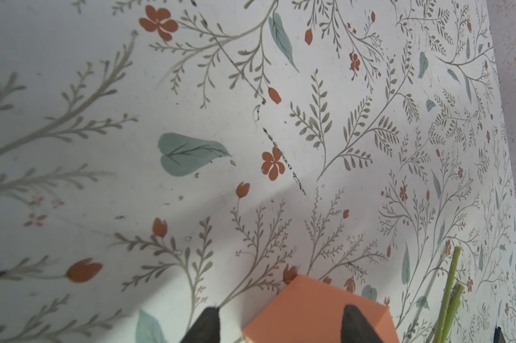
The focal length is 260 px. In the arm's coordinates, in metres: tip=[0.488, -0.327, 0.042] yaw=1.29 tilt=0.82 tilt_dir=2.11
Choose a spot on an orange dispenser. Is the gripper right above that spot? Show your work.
Orange dispenser: at (292, 335)
Spot straight below the gripper: (241, 291)
Gap right in the picture ≈ 0.012 m
Gap up in the picture ≈ -0.013 m
Picture right, in the arm's axes = (cos(yaw), sin(yaw)) = (cos(1.29), sin(1.29)) = (0.277, 0.961)
Picture up, in the arm's axes = (-sin(yaw), cos(yaw)) = (-0.961, 0.277)
Move = gap right × picture right + gap up × picture up = 0.012 × (0.277, 0.961) + (-0.013) × (-0.961, 0.277) = (0.016, 0.008) m
New position = tip + move = (0.488, -0.327) + (0.016, 0.008) = (0.504, -0.319) m
Length of the move = √(0.016² + 0.008²) = 0.018 m
Lined up (within 0.02 m)? 0.018 < 0.02, so yes
